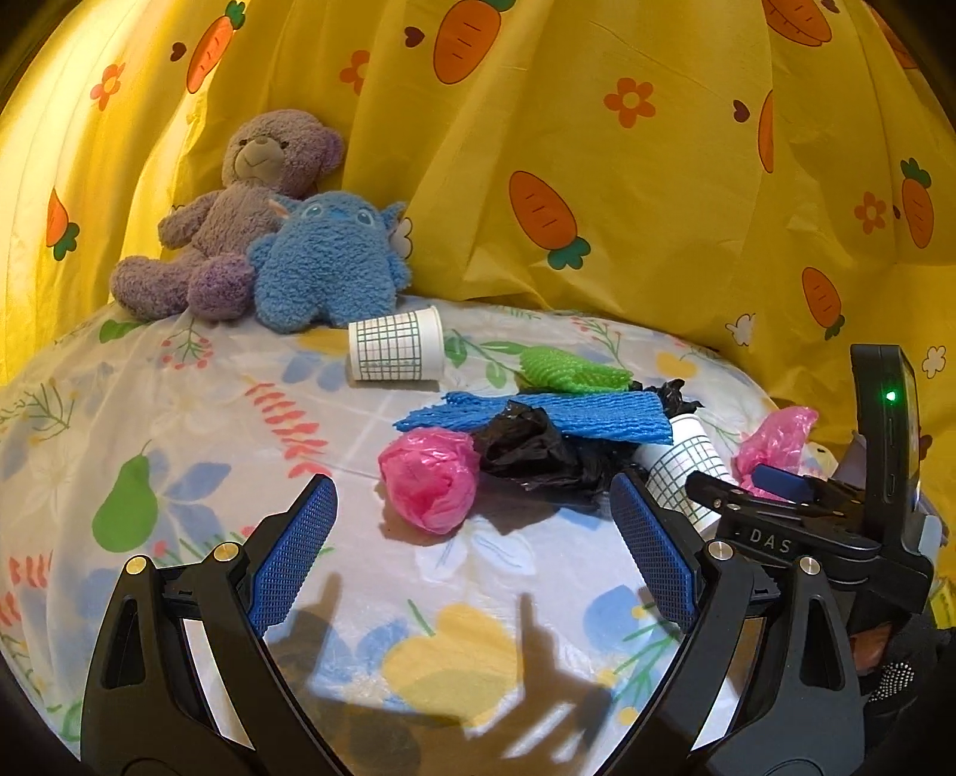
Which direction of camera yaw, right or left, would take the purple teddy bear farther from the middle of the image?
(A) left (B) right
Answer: B
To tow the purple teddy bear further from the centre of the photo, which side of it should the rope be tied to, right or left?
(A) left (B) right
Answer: A
